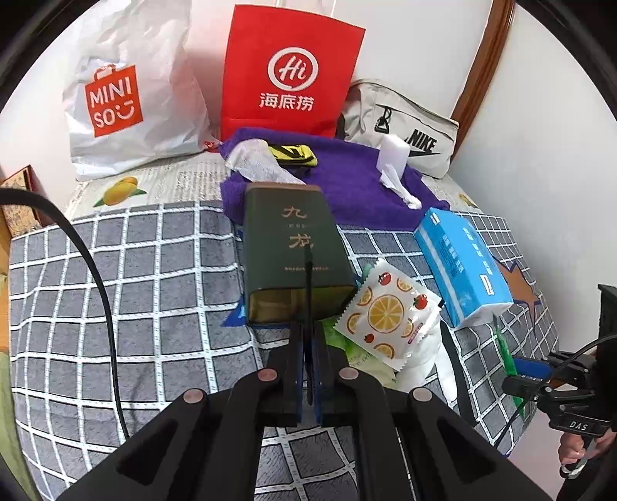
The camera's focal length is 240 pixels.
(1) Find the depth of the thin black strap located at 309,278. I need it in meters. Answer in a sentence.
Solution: The depth of the thin black strap located at 309,278 is 0.127 metres.
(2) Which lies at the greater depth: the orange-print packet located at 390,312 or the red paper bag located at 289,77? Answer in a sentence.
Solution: Between the orange-print packet located at 390,312 and the red paper bag located at 289,77, the greater distance from the camera belongs to the red paper bag.
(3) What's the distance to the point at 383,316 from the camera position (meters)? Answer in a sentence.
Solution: Looking through the camera, the point at 383,316 is about 0.167 metres away.
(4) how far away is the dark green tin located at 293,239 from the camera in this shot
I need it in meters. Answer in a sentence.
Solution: The estimated depth of the dark green tin located at 293,239 from the camera is 0.178 metres.
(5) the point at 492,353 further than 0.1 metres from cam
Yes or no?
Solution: yes
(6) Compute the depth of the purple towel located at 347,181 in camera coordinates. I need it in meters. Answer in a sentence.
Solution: In camera coordinates, the purple towel located at 347,181 has a depth of 0.366 metres.
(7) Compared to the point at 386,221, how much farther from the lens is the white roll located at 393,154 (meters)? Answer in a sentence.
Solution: The extra depth of the white roll located at 393,154 over the point at 386,221 is 0.068 metres.
